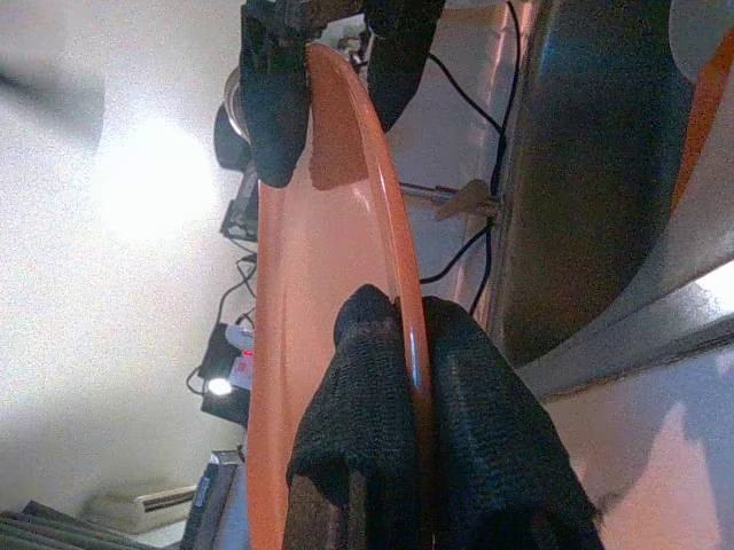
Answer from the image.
What depth would a depth sensor at the camera report for pixel (x=342, y=183) in meters? Roughly is fine.
0.16 meters.
What is the depth separation between pixel (x=329, y=370) and pixel (x=445, y=177), the farther of the two in meters? Roughly is fine.
0.60 meters.
Estimate the distance from the camera to the spot at (x=322, y=288). [meters] Roughly is fine.
0.19 meters.
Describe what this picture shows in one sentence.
Dark, textured gripper fingers are holding a shiny orange dish by its rim in a room with a bright light, black cables and a curved metal surface.
How far away from the viewer does pixel (x=408, y=446) sit in meters? Roughly is fine.
0.06 meters.
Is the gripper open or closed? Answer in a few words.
Closed on an object
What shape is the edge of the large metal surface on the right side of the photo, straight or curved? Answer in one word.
Curved
